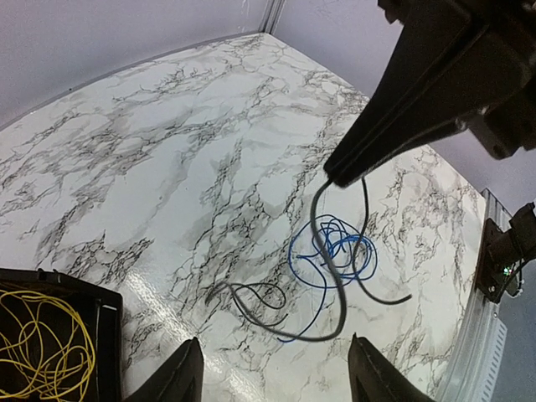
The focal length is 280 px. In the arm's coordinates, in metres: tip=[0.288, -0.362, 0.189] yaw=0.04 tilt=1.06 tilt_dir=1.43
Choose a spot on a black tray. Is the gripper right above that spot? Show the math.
Black tray: pixel (99, 306)
Where the gripper would land: (221, 367)
Error right in the image ~ -0.110 m
Error up in the image ~ 0.034 m
Image right, in the arm's axes = (cos(yaw), sin(yaw)) = (cos(0.04), sin(0.04)) = (0.999, 0.040)
Image up, in the arm's axes = (-sin(yaw), cos(yaw)) = (-0.040, 0.999)
Move = error right * image right + error up * image up = -0.110 * (0.999, 0.040) + 0.034 * (-0.040, 0.999) = (-0.111, 0.030) m
New position = tip + move = (0.288, -0.362) + (-0.111, 0.030) = (0.177, -0.332) m
Length of the move = sqrt((-0.111)**2 + 0.030**2) = 0.115 m
Lined up (within 0.02 m)? 0.115 >= 0.02, so no
